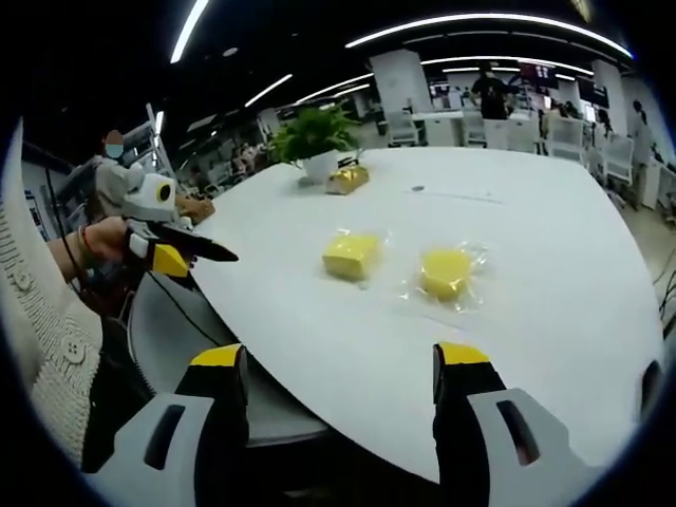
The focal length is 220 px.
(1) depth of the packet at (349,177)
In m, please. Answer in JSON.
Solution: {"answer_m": 0.731}
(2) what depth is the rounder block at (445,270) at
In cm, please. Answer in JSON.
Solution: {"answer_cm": 28.8}
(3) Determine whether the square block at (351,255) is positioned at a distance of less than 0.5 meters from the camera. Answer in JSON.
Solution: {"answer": true}
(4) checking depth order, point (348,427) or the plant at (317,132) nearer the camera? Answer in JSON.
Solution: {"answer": "point (348,427)"}
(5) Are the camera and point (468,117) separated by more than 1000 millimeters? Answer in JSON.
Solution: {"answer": true}
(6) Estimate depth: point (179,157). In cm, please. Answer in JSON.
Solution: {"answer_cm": 406.4}
